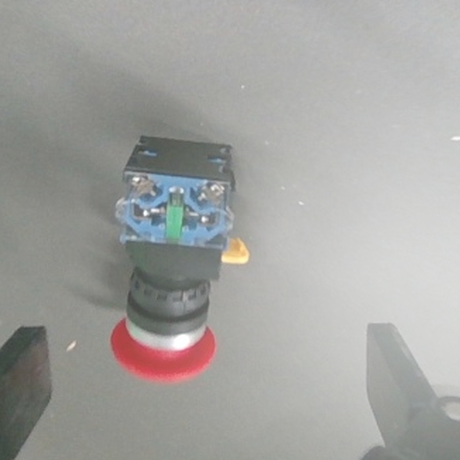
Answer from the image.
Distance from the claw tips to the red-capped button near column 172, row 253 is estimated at 35 mm.
